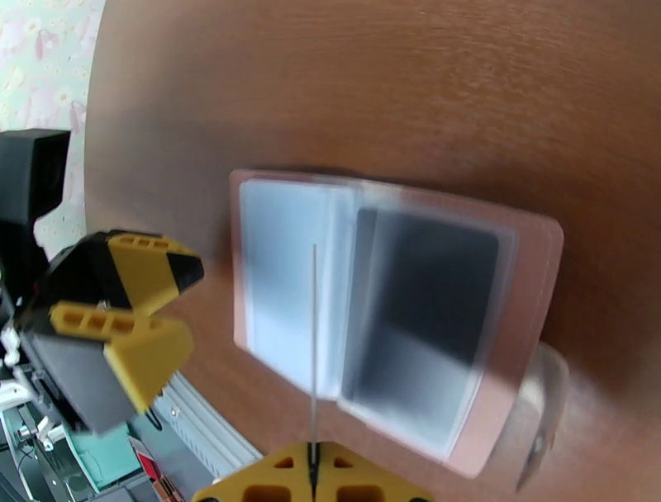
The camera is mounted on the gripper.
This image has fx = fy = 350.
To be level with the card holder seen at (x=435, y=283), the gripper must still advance 4 cm.
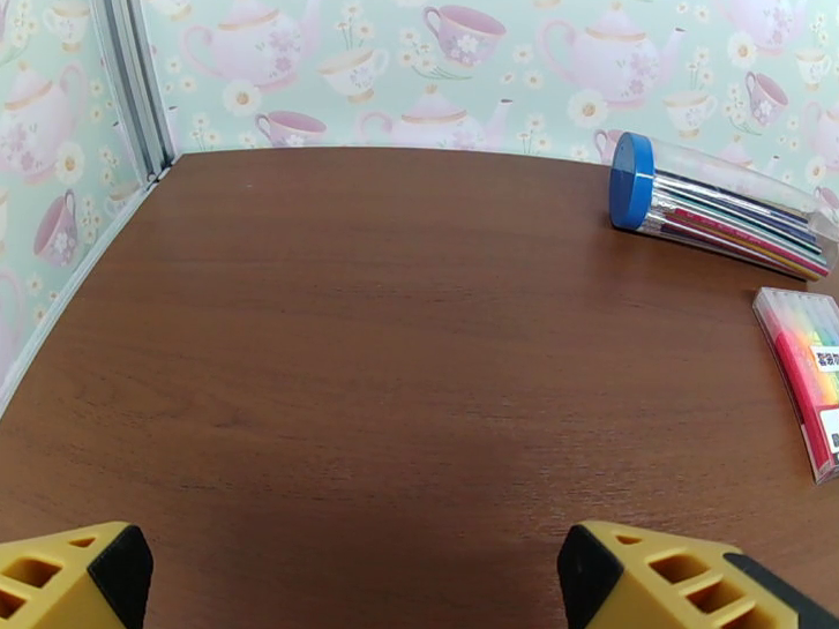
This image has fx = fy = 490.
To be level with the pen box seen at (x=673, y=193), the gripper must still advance 20 cm.
